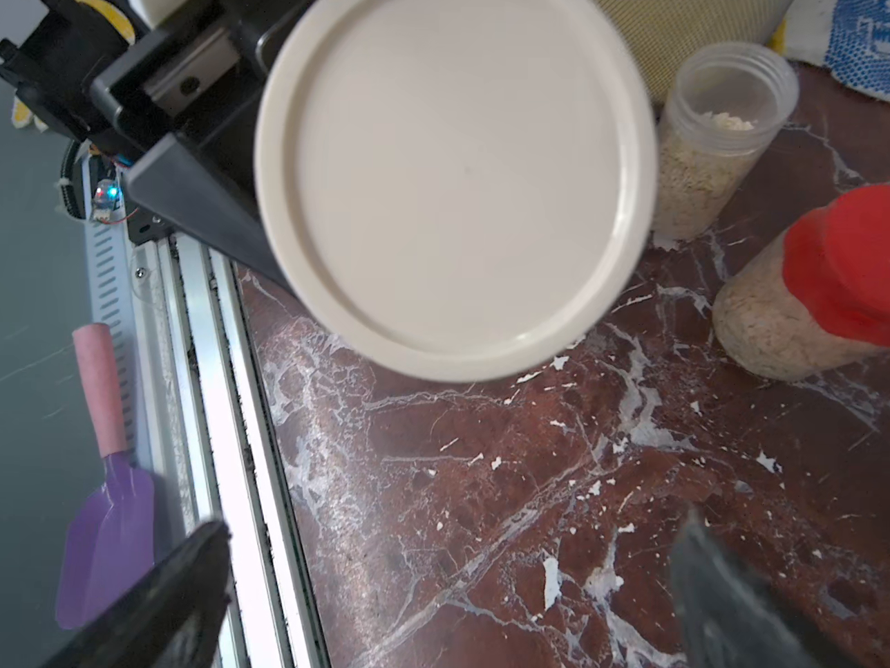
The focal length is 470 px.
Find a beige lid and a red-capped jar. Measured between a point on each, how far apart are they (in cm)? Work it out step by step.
Beige lid: pixel (455, 138), depth ≈ 9.5 cm
Red-capped jar: pixel (873, 267), depth ≈ 21.2 cm
Gap across the image ≈ 19.5 cm
Depth gap = 21.2 − 9.5 = 11.7 cm
Distance = √(gap across the image² + depth gap²) = √(19.5² + 11.7²) = 22.7 cm
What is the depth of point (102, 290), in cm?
43.6
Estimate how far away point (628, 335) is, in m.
0.35
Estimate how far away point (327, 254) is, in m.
0.09
